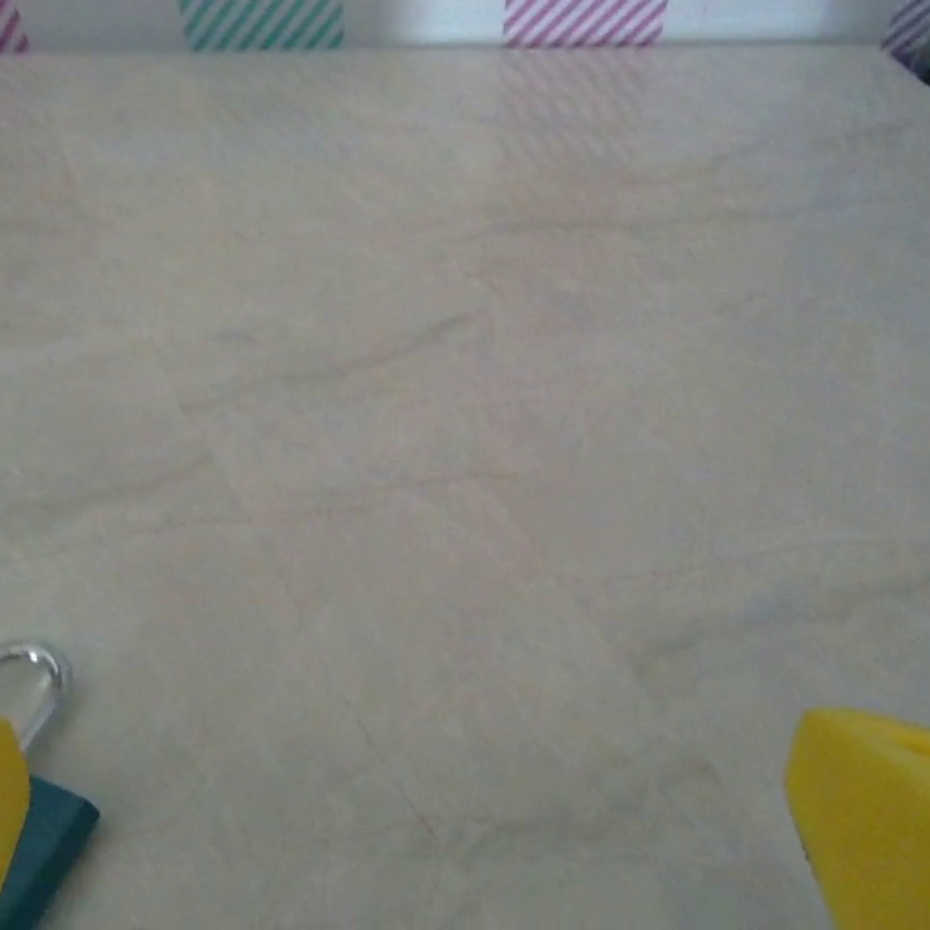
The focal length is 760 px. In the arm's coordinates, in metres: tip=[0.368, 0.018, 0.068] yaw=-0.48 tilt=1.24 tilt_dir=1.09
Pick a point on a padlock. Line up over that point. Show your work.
Padlock: pixel (49, 837)
Spot straight below the gripper: (403, 894)
Offset right in the picture ≈ -0.061 m
Offset up in the picture ≈ 0.005 m
Picture right, in the arm's axes = (cos(yaw), sin(yaw)) = (cos(-0.48), sin(-0.48)) = (0.887, -0.462)
Picture up, in the arm's axes = (-sin(yaw), cos(yaw)) = (0.462, 0.887)
Move = offset right × picture right + offset up × picture up = -0.061 × (0.887, -0.462) + 0.005 × (0.462, 0.887) = (-0.052, 0.033) m
Goal = tip + move = (0.368, 0.018) + (-0.052, 0.033) = (0.316, 0.051) m
Length of the move = √((-0.052)² + 0.033²) = 0.062 m
Already lined up (within 0.02 m)? 0.062 ≥ 0.02, so no
